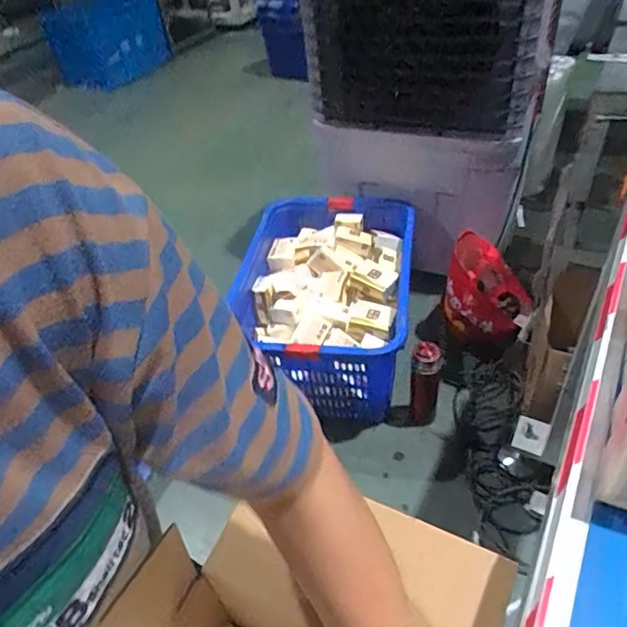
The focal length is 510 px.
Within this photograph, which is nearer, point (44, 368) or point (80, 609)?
point (44, 368)

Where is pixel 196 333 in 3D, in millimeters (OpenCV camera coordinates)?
(-56, 9, 244)

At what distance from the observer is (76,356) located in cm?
20.6

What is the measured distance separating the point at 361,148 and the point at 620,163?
752 mm

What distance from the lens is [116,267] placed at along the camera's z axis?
21.0cm

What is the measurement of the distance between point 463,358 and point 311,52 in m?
0.99

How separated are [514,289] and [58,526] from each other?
1422 mm

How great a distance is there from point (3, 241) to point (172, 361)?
3.37 inches

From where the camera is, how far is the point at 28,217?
0.607 feet

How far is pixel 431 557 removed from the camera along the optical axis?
1.474 feet

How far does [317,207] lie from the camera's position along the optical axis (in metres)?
1.67

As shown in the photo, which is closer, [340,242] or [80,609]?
[80,609]

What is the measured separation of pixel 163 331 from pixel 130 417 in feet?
0.14

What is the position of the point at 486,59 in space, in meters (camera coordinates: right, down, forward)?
(0.427, -0.629, 1.260)

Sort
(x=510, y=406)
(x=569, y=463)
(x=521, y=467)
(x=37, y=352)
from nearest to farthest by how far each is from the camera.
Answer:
(x=37, y=352)
(x=569, y=463)
(x=521, y=467)
(x=510, y=406)

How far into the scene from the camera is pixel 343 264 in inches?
60.33

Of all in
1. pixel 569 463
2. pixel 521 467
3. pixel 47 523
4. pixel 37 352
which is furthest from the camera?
pixel 521 467

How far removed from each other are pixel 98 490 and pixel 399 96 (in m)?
1.51

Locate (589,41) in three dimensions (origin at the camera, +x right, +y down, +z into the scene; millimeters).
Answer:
(987, -973, 1824)

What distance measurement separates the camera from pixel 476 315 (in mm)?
1507

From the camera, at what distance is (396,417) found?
154.5cm

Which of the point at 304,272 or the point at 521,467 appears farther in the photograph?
the point at 304,272

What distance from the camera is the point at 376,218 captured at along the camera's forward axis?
1.69 metres
